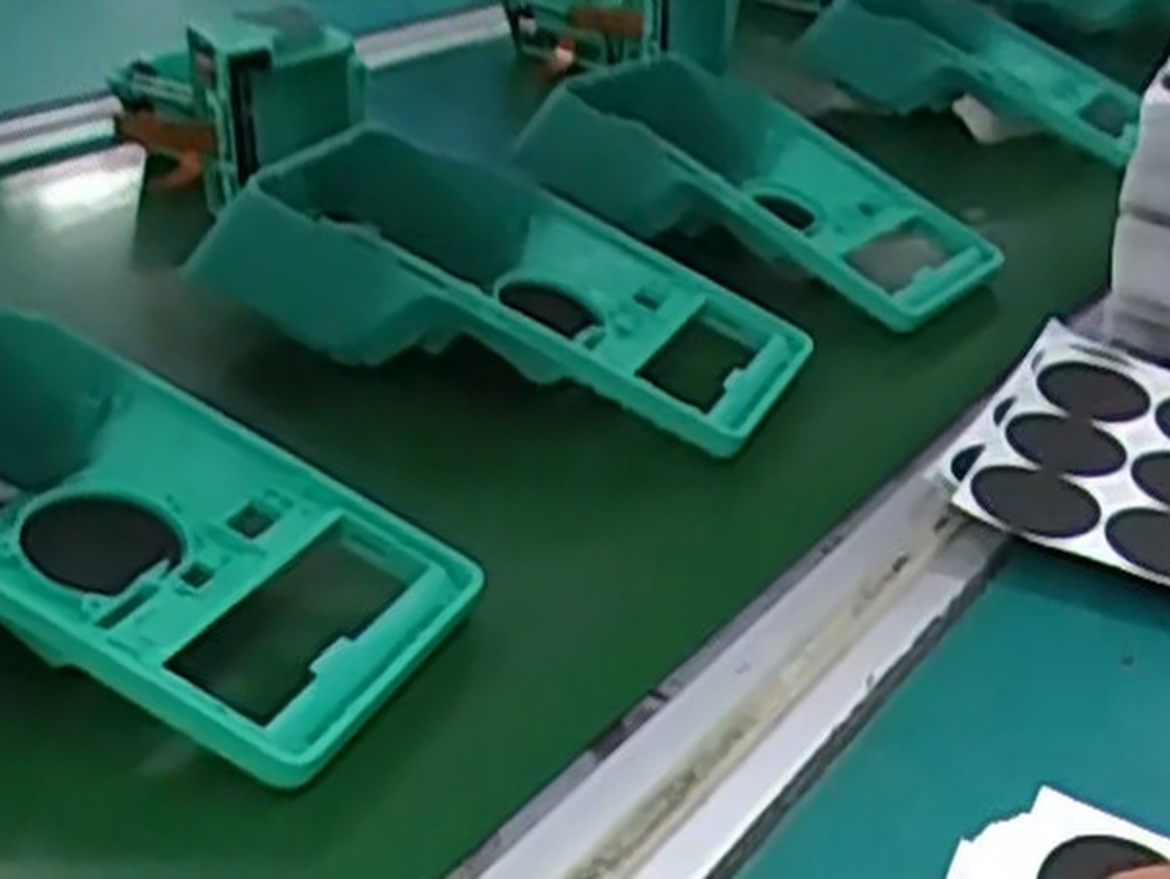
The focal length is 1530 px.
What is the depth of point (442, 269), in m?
0.457
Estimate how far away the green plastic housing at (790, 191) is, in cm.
58.2
